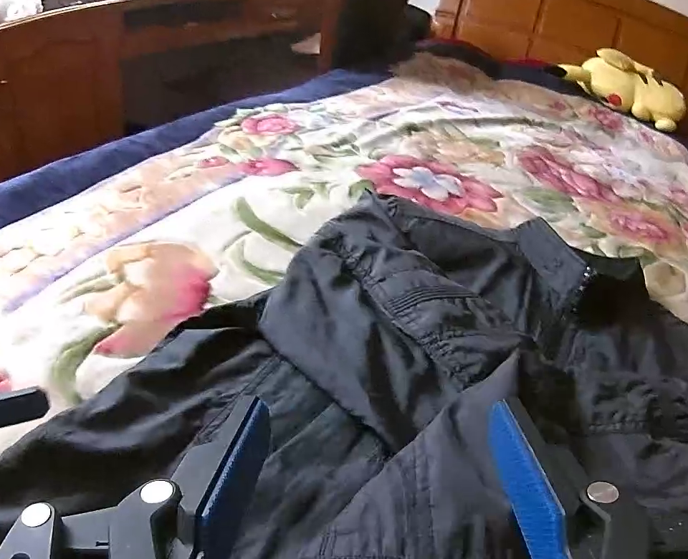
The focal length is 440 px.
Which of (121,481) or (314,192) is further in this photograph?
(314,192)

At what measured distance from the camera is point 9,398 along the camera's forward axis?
0.582 feet

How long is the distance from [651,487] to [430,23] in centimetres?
177.9

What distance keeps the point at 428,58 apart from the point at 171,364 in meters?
1.387

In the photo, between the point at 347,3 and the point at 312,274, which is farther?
the point at 347,3

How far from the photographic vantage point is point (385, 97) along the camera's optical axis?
1.031m

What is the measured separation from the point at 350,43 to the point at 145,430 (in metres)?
1.197

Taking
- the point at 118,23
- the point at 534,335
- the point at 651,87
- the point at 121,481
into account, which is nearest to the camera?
the point at 121,481

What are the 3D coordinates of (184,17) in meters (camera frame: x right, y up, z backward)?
(-0.493, 0.784, -1.133)

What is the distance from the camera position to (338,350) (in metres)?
0.322

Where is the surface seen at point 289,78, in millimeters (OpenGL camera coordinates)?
(-186, 648, -1356)

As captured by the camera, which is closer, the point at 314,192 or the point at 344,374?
the point at 344,374

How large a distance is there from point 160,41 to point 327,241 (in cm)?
107.7

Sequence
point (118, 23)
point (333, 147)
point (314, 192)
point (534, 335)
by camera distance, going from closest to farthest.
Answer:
point (534, 335) < point (314, 192) < point (333, 147) < point (118, 23)

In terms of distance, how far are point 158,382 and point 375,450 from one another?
0.498 feet

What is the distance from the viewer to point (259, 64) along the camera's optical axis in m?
1.482

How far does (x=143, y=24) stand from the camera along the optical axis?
102.8 cm

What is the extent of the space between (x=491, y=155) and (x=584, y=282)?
45.8cm

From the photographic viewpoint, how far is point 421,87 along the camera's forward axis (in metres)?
1.147

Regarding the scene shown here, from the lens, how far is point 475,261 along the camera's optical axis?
17.51 inches

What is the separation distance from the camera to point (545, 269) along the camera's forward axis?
0.452m

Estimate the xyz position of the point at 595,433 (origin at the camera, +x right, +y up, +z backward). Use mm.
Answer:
(191, -118, -295)

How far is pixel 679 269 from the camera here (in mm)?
548
